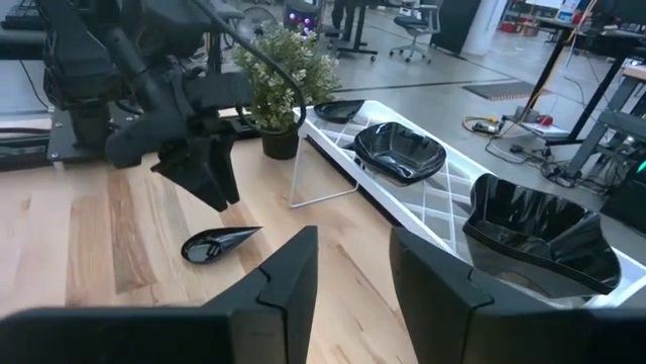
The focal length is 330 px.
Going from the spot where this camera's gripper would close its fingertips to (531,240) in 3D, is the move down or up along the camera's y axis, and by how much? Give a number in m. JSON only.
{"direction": "down", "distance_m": 0.026}

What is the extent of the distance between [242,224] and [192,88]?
0.203m

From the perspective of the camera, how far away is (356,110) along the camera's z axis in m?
0.423

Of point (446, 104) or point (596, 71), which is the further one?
point (446, 104)

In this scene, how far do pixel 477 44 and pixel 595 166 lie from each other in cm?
336.8

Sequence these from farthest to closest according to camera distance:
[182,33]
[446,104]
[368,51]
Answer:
[368,51] → [446,104] → [182,33]

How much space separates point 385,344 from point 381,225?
18.5cm

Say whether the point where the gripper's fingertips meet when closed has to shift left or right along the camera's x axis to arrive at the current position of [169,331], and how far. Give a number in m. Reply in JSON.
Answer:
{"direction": "left", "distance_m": 0.027}

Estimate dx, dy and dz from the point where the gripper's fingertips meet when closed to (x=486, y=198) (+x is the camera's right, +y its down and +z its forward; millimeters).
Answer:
(122, -6, 154)

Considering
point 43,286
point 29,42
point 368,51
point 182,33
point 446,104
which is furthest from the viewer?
point 368,51

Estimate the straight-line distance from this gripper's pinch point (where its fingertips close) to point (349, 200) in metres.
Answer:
0.419

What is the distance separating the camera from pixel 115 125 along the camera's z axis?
53.9cm

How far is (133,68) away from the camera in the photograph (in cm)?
31.1

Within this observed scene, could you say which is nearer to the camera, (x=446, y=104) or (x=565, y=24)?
(x=565, y=24)

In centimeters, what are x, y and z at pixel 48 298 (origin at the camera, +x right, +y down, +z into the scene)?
(-27.3, 11.5, 32.2)

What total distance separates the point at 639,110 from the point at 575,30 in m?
0.761

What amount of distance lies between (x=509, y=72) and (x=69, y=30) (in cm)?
567.4

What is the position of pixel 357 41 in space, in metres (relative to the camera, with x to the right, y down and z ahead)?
(0.495, -2.001, 4.625)

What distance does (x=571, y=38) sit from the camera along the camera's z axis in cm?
257.5

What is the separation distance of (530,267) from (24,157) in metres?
0.638

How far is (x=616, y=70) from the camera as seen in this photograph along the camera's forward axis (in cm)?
247.5

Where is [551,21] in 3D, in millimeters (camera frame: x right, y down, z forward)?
(1818, -1280, 2566)

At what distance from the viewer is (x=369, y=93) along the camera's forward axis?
347.6cm

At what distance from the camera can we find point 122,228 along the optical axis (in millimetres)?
413

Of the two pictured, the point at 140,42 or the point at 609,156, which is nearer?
the point at 140,42

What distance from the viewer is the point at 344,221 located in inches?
19.02

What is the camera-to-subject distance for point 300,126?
1.299 ft
